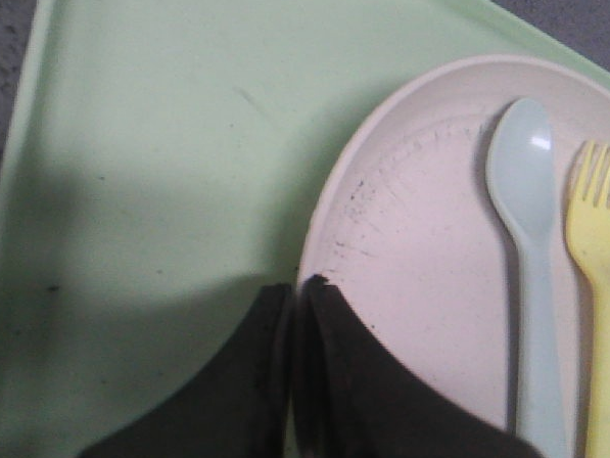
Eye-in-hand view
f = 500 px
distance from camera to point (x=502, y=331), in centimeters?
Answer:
18.9
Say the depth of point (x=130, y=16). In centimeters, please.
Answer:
13.7
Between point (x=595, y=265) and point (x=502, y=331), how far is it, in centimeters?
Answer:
6.0
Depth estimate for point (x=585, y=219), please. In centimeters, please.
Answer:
21.7
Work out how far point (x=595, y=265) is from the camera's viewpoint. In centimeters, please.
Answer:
21.5
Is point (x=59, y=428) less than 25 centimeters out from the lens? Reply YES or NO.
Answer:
YES.
